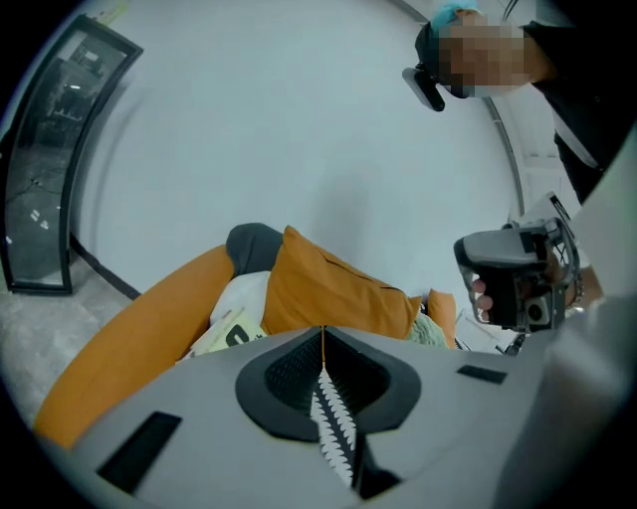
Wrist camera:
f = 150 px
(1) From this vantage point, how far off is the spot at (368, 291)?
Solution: 40.6 cm.
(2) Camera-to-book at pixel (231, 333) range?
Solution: 20.0 cm.
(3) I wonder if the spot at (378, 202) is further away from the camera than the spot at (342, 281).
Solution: Yes.
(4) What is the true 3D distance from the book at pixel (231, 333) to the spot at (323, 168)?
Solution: 57.5 cm.
